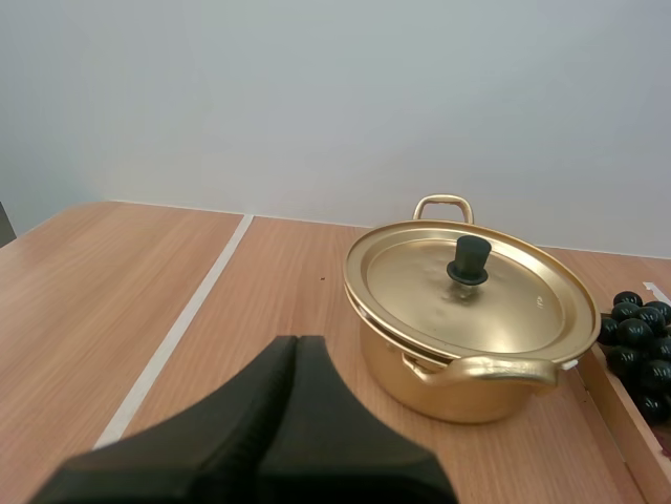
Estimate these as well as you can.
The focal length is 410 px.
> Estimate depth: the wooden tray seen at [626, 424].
0.255 metres.
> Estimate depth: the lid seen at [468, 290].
0.267 metres.
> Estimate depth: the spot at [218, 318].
0.338 metres.
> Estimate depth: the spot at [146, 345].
0.304 metres.
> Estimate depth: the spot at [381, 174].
0.464 metres.
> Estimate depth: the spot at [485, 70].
0.398 metres.
